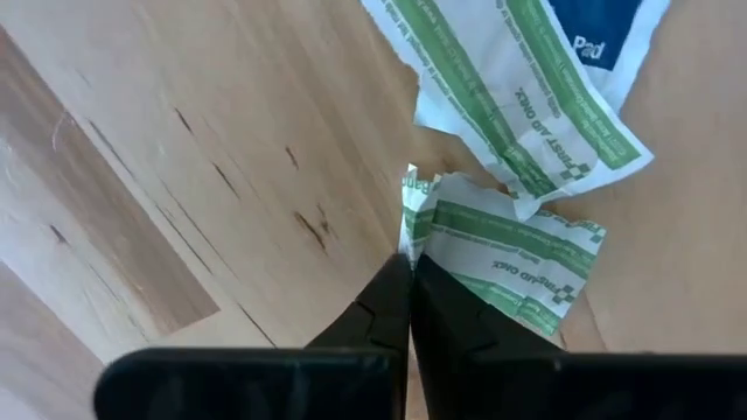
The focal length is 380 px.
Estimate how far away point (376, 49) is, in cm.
8.9
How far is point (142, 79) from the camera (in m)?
0.09
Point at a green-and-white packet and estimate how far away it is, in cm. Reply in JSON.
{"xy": [511, 93], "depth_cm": 9.4}
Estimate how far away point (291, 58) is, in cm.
8.9
